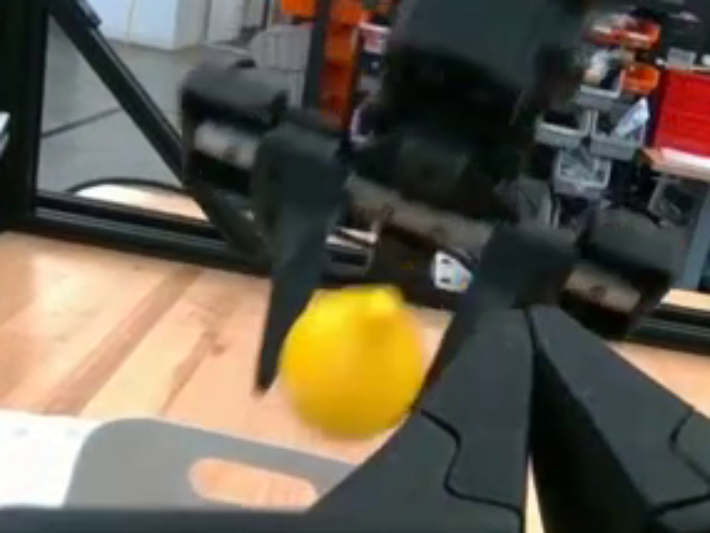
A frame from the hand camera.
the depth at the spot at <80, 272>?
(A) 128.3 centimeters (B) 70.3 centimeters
B
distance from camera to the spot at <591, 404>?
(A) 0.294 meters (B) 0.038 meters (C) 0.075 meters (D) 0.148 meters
C
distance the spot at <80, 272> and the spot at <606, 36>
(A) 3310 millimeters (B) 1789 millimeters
B
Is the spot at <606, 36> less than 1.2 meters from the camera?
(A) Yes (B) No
B
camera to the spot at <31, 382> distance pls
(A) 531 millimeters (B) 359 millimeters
A
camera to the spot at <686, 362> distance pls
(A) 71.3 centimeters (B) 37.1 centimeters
A
